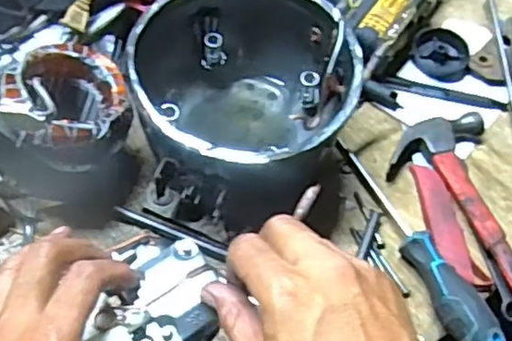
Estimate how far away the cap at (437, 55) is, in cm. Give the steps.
Edges: (410, 55), (469, 55)
True size ≈ 6.0 cm
Apparent size = 469 - 410 = 59 px
Focal length ≈ 620 px
Distance = focal length × true size / apparent size = 620 × 6.0 / 59 = 63.1 cm
